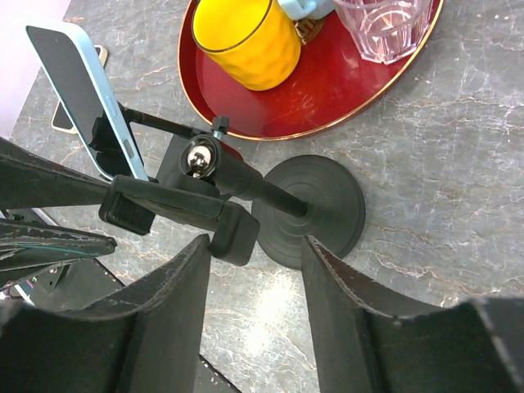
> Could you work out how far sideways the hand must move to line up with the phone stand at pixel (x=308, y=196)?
right: 4.8 cm
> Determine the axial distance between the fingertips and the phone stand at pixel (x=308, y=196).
roughly 11.6 cm
